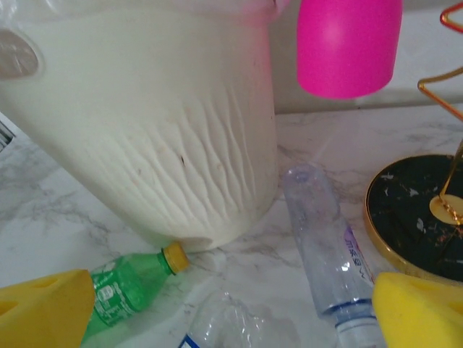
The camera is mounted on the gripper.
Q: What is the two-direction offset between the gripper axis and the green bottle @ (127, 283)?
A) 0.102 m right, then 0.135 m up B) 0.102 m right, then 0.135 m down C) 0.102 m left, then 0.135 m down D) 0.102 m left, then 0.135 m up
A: C)
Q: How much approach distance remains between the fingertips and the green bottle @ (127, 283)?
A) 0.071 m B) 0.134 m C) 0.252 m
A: B)
